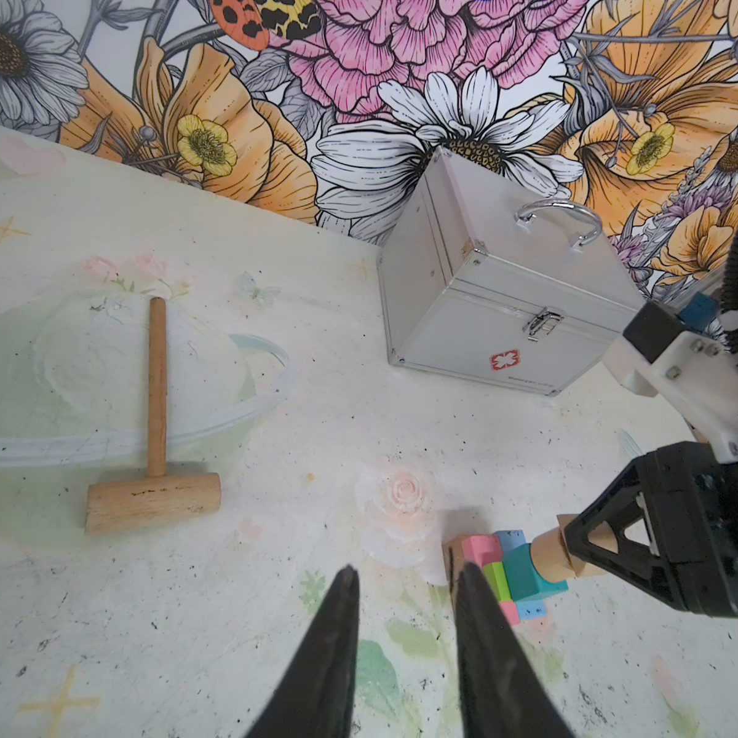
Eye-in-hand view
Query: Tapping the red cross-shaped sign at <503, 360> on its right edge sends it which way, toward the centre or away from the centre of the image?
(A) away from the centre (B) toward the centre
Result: B
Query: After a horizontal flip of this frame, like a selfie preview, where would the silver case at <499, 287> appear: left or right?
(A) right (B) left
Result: B
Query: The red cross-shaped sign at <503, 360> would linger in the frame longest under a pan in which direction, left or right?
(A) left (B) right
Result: B
